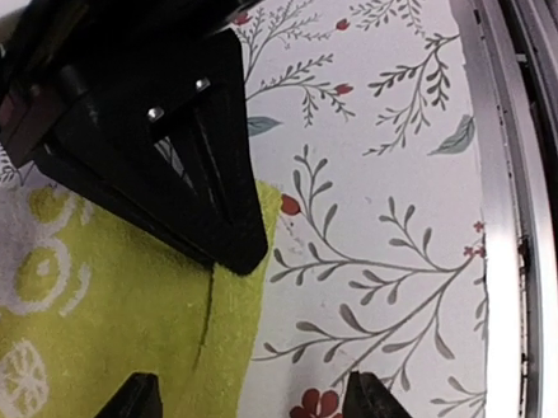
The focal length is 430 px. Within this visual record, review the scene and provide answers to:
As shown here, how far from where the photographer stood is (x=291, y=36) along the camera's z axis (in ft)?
0.69

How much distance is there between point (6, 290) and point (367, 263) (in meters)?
0.15

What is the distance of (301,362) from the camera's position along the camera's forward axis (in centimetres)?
14.3

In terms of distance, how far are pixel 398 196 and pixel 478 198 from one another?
3.2 centimetres

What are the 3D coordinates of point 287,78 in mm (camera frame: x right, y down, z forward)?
(5, -61, 197)

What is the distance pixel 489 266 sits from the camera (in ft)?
0.47

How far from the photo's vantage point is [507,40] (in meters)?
0.20

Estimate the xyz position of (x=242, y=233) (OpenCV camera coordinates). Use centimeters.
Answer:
(-1.2, 0.8, 14.1)

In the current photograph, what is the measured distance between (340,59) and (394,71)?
0.03m

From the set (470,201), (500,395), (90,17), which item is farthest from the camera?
(470,201)

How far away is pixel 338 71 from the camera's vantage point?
0.636ft

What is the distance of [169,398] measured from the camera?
137 millimetres

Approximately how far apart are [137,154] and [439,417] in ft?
0.41

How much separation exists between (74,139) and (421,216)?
0.12 metres

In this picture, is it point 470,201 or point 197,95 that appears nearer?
point 197,95

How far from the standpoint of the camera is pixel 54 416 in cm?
13.6

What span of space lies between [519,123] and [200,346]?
0.562 ft

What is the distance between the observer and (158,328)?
148mm

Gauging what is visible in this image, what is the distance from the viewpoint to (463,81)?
18.0 cm

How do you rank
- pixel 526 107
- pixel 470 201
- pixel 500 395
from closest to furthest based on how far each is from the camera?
pixel 500 395 → pixel 470 201 → pixel 526 107

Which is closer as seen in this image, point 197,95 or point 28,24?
point 28,24

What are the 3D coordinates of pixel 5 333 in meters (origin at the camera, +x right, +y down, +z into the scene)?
(-0.115, 0.055, 0.154)

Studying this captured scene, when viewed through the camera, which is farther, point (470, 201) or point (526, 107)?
point (526, 107)
